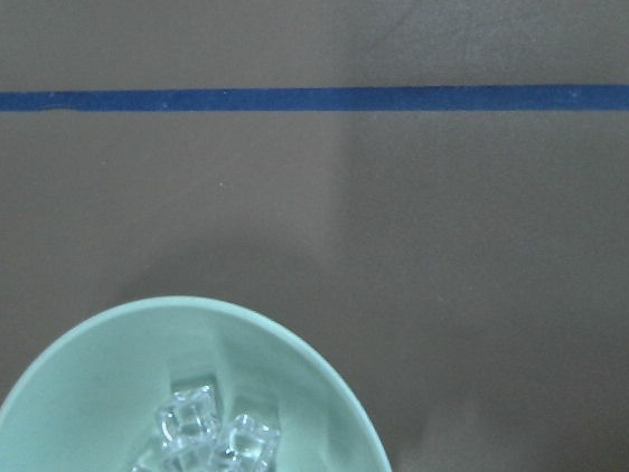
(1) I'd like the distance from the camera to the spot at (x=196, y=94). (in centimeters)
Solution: 23.1 cm
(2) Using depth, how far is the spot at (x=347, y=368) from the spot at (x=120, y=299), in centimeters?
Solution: 10.3 cm
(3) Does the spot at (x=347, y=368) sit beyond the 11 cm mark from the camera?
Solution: Yes
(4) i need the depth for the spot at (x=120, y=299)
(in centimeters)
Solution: 22.6 cm
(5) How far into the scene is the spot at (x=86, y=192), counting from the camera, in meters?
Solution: 0.237 m
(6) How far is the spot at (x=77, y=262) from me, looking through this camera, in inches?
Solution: 9.2 in
